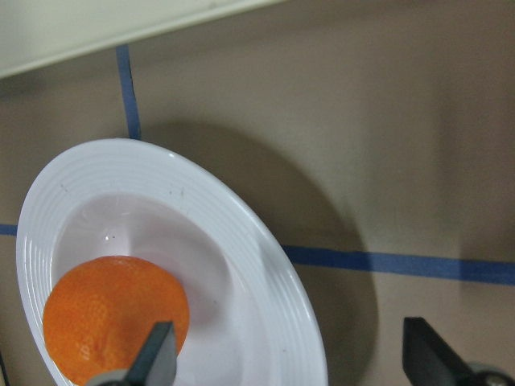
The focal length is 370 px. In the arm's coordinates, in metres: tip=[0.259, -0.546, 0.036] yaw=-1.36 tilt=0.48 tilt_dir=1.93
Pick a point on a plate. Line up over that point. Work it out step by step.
Plate: at (118, 196)
Where the gripper would land: (295, 316)
Offset right in the image ≈ -0.106 m
Offset up in the image ≈ 0.048 m
Image right, in the arm's axes = (cos(yaw), sin(yaw)) = (cos(-1.36), sin(-1.36)) = (0.209, -0.978)
Image up, in the arm's axes = (-sin(yaw), cos(yaw)) = (0.978, 0.209)
Move = offset right * image right + offset up * image up = -0.106 * (0.209, -0.978) + 0.048 * (0.978, 0.209) = (0.025, 0.114) m
New position = tip + move = (0.259, -0.546) + (0.025, 0.114) = (0.284, -0.432) m
Distance to move = sqrt(0.025^2 + 0.114^2) = 0.117 m
Already lined up (within 0.02 m)? 0.117 >= 0.02, so no
